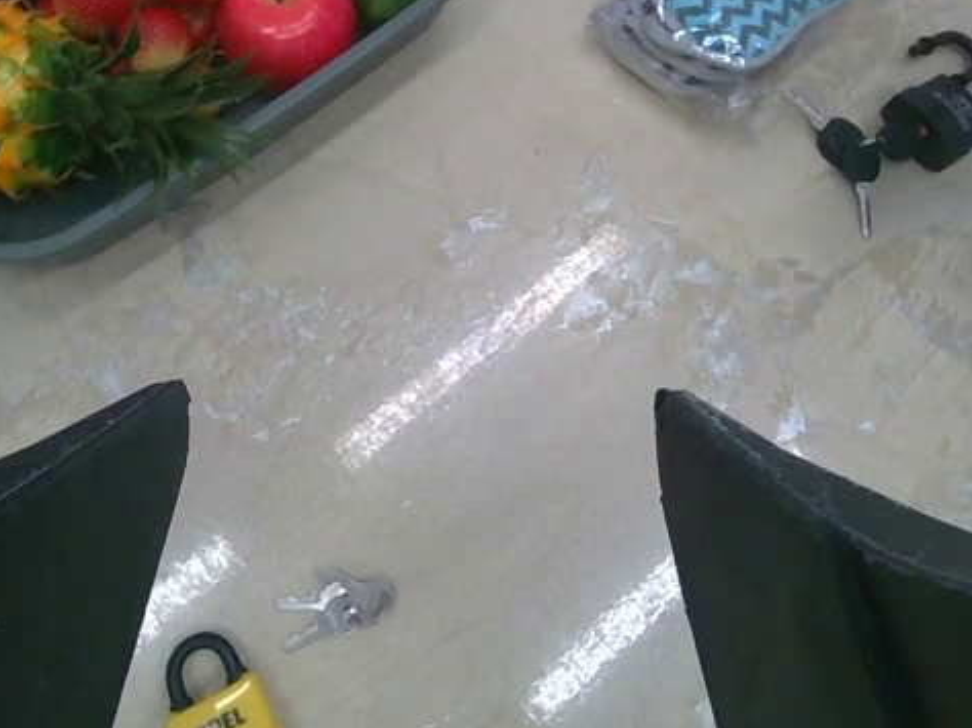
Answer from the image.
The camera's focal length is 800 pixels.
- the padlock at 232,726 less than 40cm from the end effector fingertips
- yes
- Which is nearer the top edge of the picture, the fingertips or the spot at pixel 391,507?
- the fingertips
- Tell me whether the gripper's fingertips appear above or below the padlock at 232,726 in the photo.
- above
